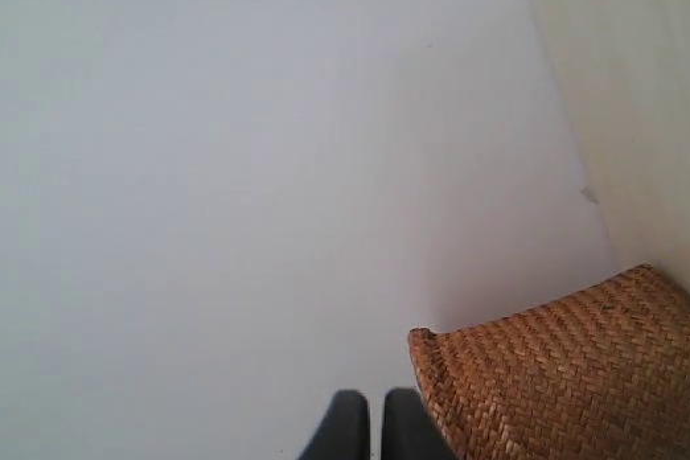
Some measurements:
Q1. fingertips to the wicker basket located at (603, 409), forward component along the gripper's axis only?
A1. The wicker basket located at (603, 409): 32.3 centimeters.

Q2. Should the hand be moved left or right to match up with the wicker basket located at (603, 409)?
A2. The wicker basket located at (603, 409)? right.

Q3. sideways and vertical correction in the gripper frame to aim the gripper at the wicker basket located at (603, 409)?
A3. It's 17.8 centimeters to the right and 20.5 centimeters down in the gripper's frame.

